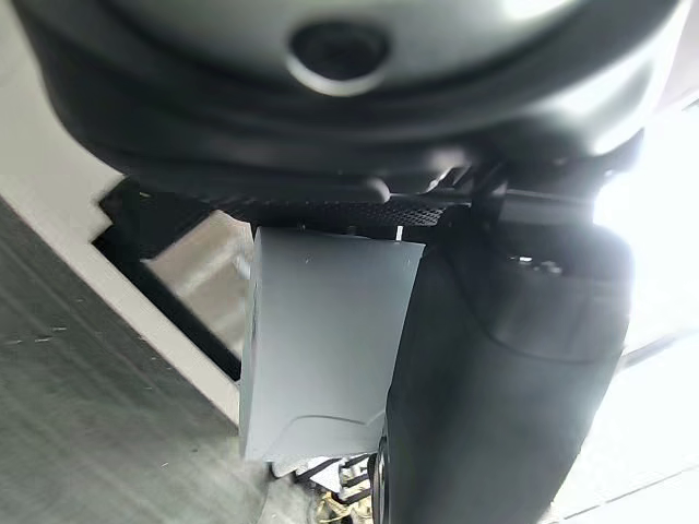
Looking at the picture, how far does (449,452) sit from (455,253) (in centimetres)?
4.0

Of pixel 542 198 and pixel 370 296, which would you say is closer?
pixel 542 198

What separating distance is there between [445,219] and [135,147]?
2.17 inches

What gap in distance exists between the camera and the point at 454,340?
0.064 metres

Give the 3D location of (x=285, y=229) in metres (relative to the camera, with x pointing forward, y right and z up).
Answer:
(0.095, -0.023, 0.013)

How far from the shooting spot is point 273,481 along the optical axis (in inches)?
38.11

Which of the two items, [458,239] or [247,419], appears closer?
[458,239]

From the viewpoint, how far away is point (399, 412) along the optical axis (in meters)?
0.081

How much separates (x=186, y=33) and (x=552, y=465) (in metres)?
0.094

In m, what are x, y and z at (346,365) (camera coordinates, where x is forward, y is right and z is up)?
(0.091, -0.005, -0.025)

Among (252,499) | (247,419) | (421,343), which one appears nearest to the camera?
(421,343)

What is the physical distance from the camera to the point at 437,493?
69mm

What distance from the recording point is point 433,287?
0.227 feet

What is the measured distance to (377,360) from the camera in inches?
3.64

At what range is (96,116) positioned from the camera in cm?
4.6

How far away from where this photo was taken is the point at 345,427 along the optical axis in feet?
0.302

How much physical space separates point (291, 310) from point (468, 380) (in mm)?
50

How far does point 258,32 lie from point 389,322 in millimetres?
72

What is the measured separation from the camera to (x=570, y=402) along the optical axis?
0.204 feet

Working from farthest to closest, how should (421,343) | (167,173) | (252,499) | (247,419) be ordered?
(252,499) > (247,419) > (421,343) > (167,173)

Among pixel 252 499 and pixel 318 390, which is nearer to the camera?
pixel 318 390

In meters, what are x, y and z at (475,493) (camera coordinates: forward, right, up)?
(0.067, 0.022, -0.044)

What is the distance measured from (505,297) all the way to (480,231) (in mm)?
12
